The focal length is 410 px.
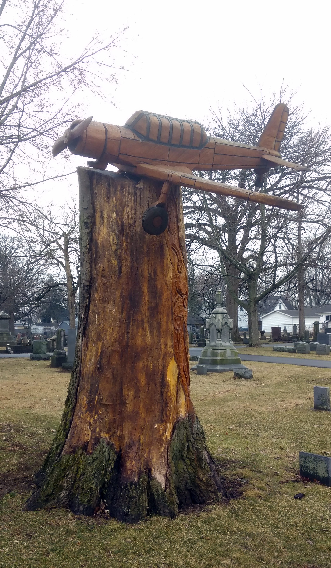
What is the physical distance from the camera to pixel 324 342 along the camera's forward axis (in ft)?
76.4

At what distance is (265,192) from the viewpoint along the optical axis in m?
21.9

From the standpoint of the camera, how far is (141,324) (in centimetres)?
378

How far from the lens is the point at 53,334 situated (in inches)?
2034

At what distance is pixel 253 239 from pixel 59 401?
54.0ft

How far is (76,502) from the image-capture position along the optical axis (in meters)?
3.39

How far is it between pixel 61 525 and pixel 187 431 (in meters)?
1.30

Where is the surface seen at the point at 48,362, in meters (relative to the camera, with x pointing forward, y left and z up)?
(18.38, 5.26, -3.49)

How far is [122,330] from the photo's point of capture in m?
3.73

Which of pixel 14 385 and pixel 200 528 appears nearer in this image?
pixel 200 528

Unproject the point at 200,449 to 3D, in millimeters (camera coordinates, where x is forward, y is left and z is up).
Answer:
(3820, -324, -1536)

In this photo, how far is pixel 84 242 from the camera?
387cm

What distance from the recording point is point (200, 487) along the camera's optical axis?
370cm

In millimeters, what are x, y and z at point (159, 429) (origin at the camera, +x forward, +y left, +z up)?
(3631, 49, -1289)

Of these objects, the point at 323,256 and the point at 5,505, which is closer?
the point at 5,505

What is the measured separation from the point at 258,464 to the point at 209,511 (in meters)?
1.61

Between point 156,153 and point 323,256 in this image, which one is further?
point 323,256

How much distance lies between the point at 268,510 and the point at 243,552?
0.75 metres

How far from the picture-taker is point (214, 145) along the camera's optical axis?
420 centimetres

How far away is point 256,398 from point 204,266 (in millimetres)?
13396

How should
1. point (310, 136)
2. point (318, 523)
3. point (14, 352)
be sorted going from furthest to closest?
point (14, 352) → point (310, 136) → point (318, 523)

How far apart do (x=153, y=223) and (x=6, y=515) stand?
8.87ft

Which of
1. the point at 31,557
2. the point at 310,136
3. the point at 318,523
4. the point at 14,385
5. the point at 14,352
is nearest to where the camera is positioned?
the point at 31,557
